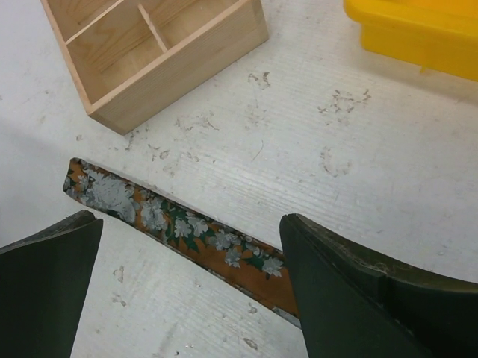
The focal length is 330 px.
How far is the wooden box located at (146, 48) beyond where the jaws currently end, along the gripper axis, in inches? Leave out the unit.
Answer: 8.7
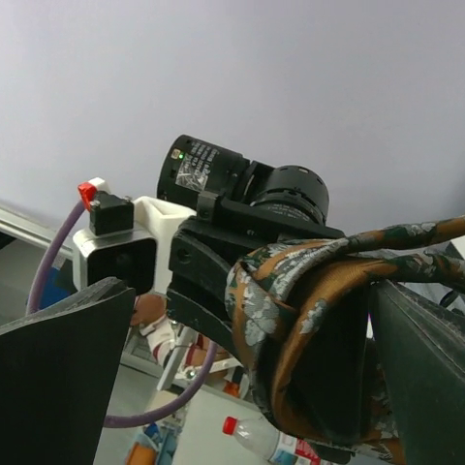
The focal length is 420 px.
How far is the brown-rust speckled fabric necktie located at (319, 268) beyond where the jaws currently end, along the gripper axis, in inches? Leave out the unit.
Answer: 0.3
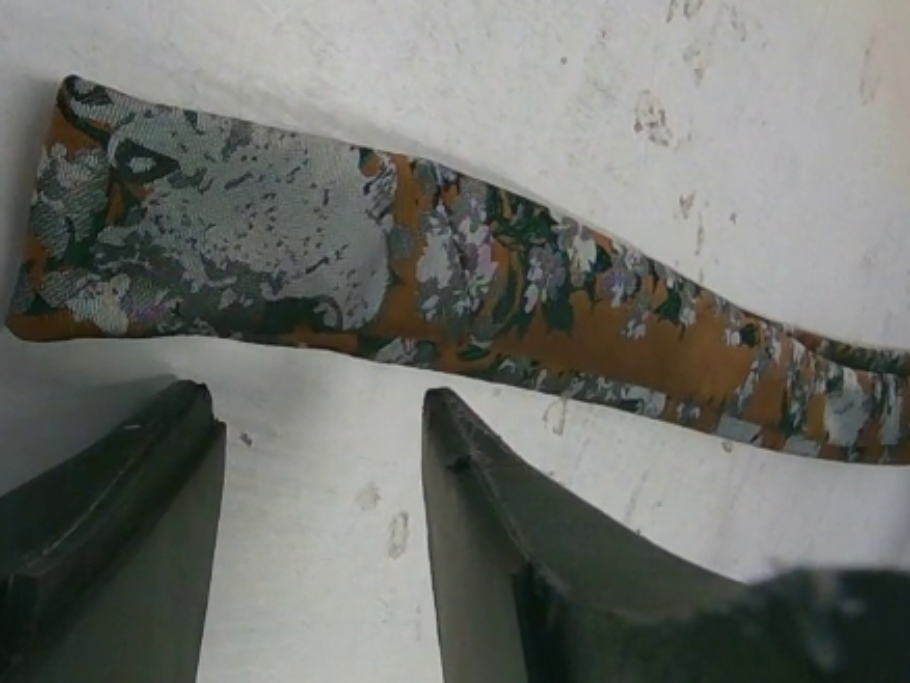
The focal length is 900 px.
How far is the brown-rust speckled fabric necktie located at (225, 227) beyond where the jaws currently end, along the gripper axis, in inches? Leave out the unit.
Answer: 0.6
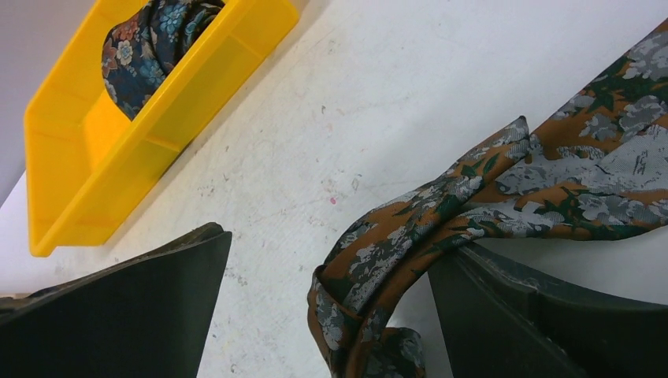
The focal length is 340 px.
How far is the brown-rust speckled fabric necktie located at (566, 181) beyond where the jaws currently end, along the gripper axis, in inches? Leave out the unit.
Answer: 1.0
